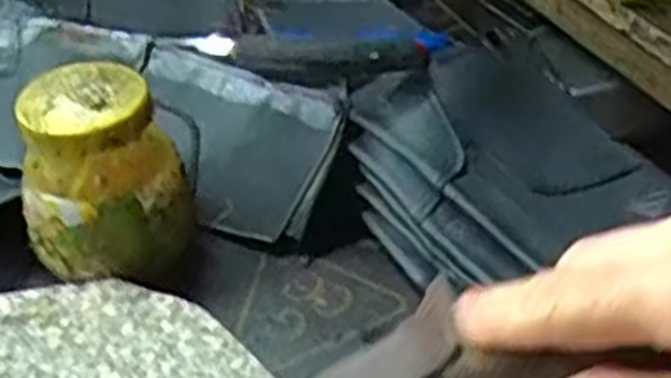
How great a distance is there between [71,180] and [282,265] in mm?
106

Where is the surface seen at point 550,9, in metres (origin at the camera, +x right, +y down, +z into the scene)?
(0.303, -0.254, 1.308)

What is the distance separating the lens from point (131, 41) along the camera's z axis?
0.49m

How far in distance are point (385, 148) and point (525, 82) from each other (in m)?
0.08

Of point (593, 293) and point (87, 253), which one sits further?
point (87, 253)

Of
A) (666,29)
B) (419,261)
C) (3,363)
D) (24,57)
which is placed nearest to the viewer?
(3,363)

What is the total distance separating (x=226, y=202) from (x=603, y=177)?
0.589ft

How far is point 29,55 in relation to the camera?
0.50 meters

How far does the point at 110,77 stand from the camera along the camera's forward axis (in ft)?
1.33

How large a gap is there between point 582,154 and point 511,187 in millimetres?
42

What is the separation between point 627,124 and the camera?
1.27 meters

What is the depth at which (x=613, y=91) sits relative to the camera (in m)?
1.25

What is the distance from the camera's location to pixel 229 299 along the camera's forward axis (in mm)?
429

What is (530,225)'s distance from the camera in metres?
0.39

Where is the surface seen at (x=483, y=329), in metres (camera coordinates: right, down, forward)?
(0.041, 0.039, 0.255)

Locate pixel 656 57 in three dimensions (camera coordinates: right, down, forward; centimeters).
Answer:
(39.3, -16.1, 113.1)

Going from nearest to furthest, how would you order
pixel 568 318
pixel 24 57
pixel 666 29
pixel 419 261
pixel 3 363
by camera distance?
pixel 568 318, pixel 3 363, pixel 419 261, pixel 24 57, pixel 666 29

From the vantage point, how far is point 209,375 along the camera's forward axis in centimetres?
36.9

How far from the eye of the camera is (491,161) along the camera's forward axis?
0.41 metres

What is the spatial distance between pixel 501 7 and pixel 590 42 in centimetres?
26.7

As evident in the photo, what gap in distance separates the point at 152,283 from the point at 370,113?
0.12 meters

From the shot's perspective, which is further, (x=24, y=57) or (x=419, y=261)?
(x=24, y=57)

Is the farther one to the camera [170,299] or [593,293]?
[170,299]
